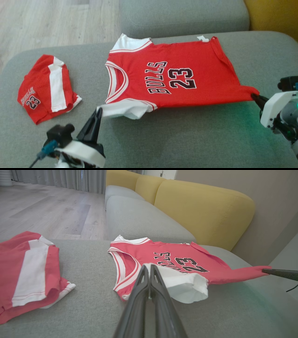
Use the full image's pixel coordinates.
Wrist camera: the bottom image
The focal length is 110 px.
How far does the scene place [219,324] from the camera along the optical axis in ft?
0.790

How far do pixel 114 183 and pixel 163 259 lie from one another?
260.9 centimetres

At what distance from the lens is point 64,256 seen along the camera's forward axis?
29.6cm

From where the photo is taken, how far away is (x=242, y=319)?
0.868 feet

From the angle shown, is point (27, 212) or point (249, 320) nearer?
point (249, 320)

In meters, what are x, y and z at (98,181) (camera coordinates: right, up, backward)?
(-1.291, 1.979, -2.852)

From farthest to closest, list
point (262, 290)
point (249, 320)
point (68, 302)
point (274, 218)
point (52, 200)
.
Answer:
point (52, 200)
point (274, 218)
point (262, 290)
point (249, 320)
point (68, 302)

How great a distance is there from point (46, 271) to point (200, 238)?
866 millimetres

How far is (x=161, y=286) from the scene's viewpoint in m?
0.079

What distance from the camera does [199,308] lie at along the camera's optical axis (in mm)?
257

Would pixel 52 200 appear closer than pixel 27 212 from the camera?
No

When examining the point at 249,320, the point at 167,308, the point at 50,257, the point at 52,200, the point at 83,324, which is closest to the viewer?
the point at 167,308

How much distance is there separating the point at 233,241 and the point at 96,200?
2.527m

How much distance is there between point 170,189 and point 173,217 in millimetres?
350

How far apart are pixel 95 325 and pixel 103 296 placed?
0.055 metres

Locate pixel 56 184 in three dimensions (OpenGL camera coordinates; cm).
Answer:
(-223.3, 178.7, -261.4)

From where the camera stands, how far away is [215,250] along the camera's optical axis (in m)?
0.594

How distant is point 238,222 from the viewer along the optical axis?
0.730m

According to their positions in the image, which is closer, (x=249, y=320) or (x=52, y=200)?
(x=249, y=320)

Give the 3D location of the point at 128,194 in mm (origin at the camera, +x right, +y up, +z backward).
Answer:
(-295, 909, -1598)

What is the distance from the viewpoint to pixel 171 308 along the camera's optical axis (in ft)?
0.209

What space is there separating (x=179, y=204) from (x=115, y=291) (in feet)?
3.530

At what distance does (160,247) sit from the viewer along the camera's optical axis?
1.465 feet
